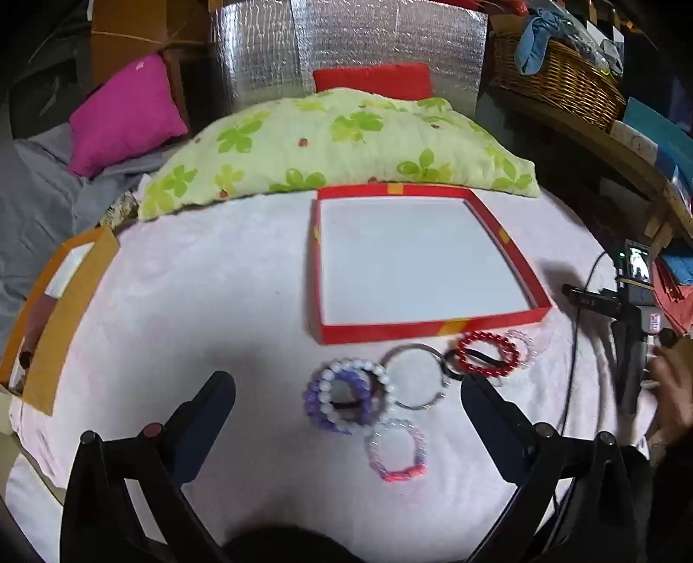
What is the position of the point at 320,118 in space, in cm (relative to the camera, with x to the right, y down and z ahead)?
(-5.0, -34.5, 42.5)

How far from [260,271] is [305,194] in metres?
0.197

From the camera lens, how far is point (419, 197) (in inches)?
16.44

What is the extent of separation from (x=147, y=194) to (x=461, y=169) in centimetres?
64.1

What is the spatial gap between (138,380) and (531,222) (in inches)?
26.78

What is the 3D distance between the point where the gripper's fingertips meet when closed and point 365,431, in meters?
0.110

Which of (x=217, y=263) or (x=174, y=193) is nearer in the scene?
(x=217, y=263)

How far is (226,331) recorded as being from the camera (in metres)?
0.265

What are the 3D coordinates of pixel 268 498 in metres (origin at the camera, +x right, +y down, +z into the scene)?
(-0.065, 0.168, 0.169)

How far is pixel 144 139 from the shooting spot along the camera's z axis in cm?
46.5

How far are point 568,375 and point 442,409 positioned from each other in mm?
174

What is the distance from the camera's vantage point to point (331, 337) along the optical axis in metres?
0.244

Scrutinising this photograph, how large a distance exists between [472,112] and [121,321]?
121.1 cm

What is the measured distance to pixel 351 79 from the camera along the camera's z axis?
0.679m

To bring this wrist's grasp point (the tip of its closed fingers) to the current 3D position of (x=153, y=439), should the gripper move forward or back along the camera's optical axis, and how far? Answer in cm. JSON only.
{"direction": "back", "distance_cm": 7.3}

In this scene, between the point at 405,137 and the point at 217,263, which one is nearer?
the point at 217,263

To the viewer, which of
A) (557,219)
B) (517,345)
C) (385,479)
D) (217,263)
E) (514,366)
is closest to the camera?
(385,479)

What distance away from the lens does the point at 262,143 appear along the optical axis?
0.407m

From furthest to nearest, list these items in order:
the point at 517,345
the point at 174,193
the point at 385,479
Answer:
the point at 174,193
the point at 517,345
the point at 385,479

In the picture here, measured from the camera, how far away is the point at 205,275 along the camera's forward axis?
0.318 meters

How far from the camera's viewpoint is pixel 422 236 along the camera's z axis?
1.162 feet

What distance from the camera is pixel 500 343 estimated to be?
9.60 inches

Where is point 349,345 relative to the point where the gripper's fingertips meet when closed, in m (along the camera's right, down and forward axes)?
(0.004, 0.012, 0.125)

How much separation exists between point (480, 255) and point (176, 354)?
15.81 inches

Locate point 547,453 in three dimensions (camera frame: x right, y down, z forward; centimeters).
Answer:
(5.7, 4.4, 4.9)

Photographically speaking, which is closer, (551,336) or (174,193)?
(551,336)

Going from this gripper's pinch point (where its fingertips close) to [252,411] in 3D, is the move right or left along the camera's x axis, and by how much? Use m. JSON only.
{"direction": "left", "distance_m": 0.084}
